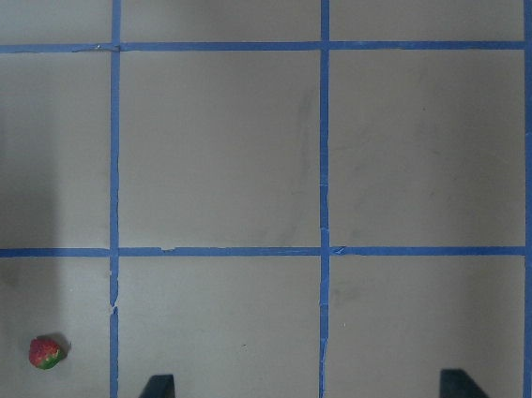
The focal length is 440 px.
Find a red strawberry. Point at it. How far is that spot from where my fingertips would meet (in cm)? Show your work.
Where the fingertips would meet: pixel (304, 382), depth ≈ 16.0 cm
Red strawberry: pixel (46, 353), depth ≈ 48.5 cm
Forward = object depth - fingertip depth = 48.5 - 16.0 = 32.5 cm
Right of the fingertips ≈ -26.4 cm
Down from the fingertips ≈ 8.5 cm
Total distance = √(forward² + right² + down²) = √(32.5² + (-26.4)² + 8.5²) = 42.7 cm
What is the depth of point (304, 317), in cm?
50.3
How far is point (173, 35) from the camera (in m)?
0.501
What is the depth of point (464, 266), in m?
0.502
